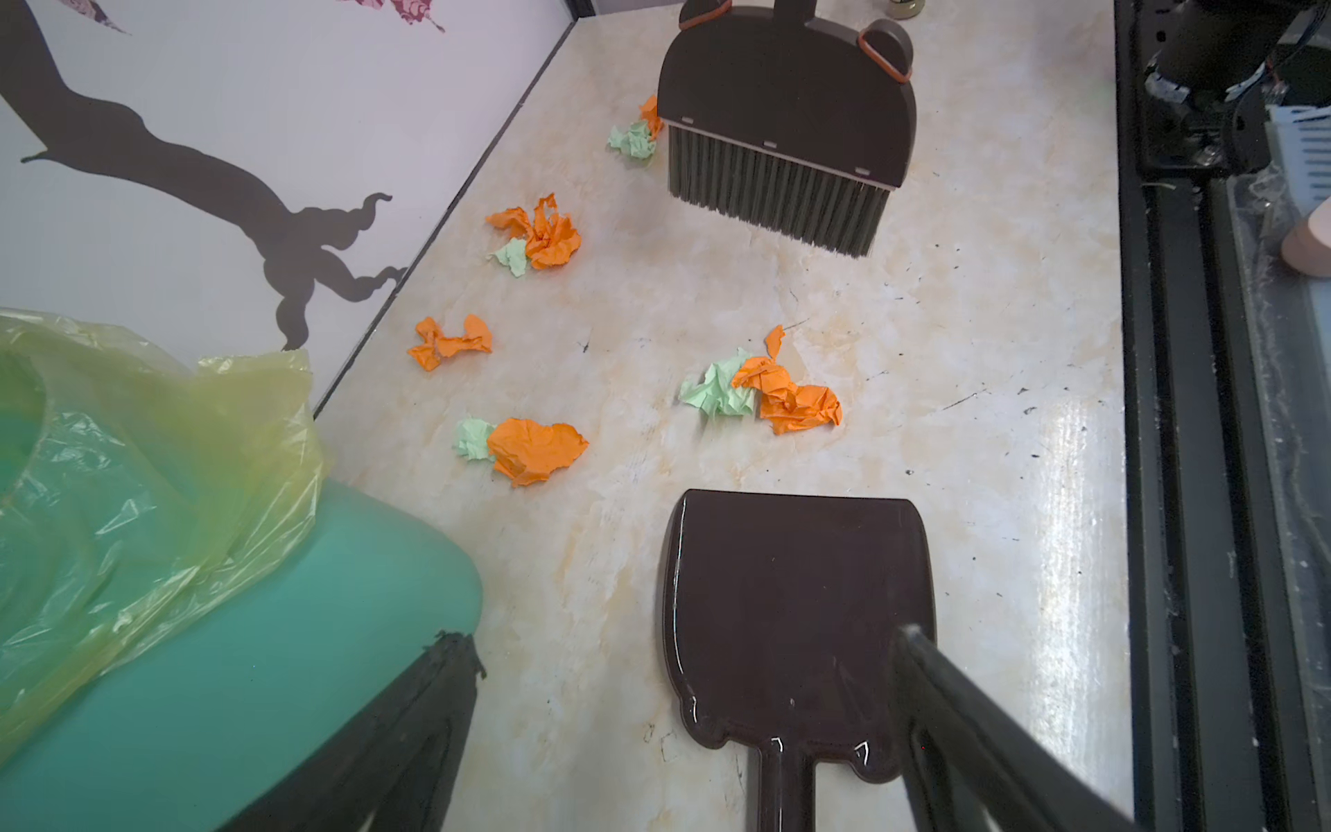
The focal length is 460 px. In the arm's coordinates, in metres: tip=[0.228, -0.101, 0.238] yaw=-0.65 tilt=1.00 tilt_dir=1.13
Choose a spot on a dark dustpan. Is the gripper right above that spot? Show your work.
Dark dustpan: pixel (797, 579)
Where the gripper would land: (786, 667)
Offset right in the image ≈ 0.012 m
Offset up in the image ≈ 0.048 m
Image right, in the arm's axes = (cos(yaw), sin(yaw)) = (cos(-0.65), sin(-0.65)) = (0.796, -0.605)
Image up, in the arm's axes = (-sin(yaw), cos(yaw)) = (0.605, 0.796)
Move = offset right × image right + offset up × image up = 0.012 × (0.796, -0.605) + 0.048 × (0.605, 0.796) = (0.039, 0.031) m
Target = tip + move = (0.228, -0.101) + (0.039, 0.031) = (0.267, -0.070) m
Length of the move = √(0.039² + 0.031²) = 0.050 m
Lined up (within 0.02 m)? 0.050 ≥ 0.02, so no
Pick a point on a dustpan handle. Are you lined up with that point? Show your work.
Dustpan handle: pixel (783, 764)
Where the gripper would land: (786, 667)
Offset right in the image ≈ -0.008 m
Offset up in the image ≈ -0.045 m
Image right, in the arm's axes = (cos(yaw), sin(yaw)) = (cos(-0.65), sin(-0.65)) = (0.796, -0.605)
Image up, in the arm's axes = (-sin(yaw), cos(yaw)) = (0.605, 0.796)
Move = offset right × image right + offset up × image up = -0.008 × (0.796, -0.605) + (-0.045) × (0.605, 0.796) = (-0.034, -0.031) m
Target = tip + move = (0.228, -0.101) + (-0.034, -0.031) = (0.194, -0.132) m
Length of the move = √((-0.034)² + (-0.031)²) = 0.046 m
Lined up (within 0.02 m)? 0.046 ≥ 0.02, so no
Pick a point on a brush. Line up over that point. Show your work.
Brush: pixel (783, 93)
Where the gripper would land: (786, 667)
Offset right in the image ≈ 0.047 m
Offset up in the image ≈ 0.251 m
Image right, in the arm's axes = (cos(yaw), sin(yaw)) = (cos(-0.65), sin(-0.65)) = (0.796, -0.605)
Image up, in the arm's axes = (-sin(yaw), cos(yaw)) = (0.605, 0.796)
Move = offset right × image right + offset up × image up = 0.047 × (0.796, -0.605) + 0.251 × (0.605, 0.796) = (0.189, 0.171) m
Target = tip + move = (0.228, -0.101) + (0.189, 0.171) = (0.417, 0.070) m
Length of the move = √(0.189² + 0.171²) = 0.255 m
Lined up before moving (within 0.02 m)? 0.255 ≥ 0.02, so no
